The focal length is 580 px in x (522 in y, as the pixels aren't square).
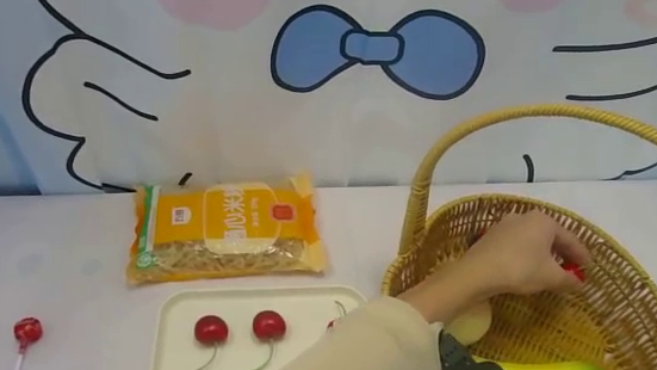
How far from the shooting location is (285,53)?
1.920 ft

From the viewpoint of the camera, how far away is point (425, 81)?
2.054 feet

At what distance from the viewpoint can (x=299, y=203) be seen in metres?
0.68

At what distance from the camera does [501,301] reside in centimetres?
61.3

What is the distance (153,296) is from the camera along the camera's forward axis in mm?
596

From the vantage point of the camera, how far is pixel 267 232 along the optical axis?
2.085ft

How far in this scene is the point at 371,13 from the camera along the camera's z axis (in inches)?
22.89

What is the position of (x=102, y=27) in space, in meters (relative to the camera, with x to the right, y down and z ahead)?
(-0.214, -0.164, 0.545)

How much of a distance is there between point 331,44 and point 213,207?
232 mm

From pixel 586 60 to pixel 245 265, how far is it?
43.5 centimetres

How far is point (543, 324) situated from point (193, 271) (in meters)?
0.37

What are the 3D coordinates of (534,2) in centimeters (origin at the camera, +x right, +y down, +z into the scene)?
(18.8, -18.4, 56.2)

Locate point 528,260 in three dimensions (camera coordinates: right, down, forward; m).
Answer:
(0.159, 0.068, 0.473)

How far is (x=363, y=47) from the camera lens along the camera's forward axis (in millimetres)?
610

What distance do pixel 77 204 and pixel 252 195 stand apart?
218mm

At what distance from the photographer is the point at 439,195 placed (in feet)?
2.48
